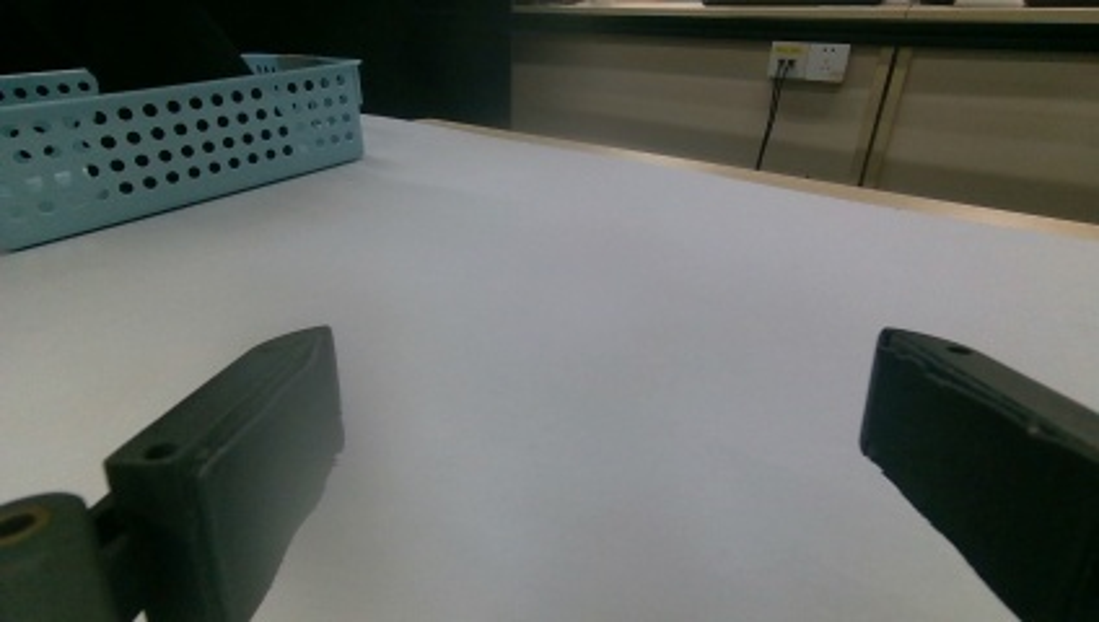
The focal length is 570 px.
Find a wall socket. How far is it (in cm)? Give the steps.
Pixel: (802, 60)
Edge pixels: (771, 62), (848, 62)
Size in the image = 848 − 771 = 77 px
Actual size ≈ 16.8 cm
Distance = focal length × actual size ÷ size in the image = 570 × 16.8 ÷ 77 = 124.4 cm
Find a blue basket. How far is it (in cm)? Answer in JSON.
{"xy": [156, 128], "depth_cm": 38.0}
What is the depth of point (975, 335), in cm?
25.2
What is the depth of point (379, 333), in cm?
26.4
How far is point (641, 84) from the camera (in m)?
1.56
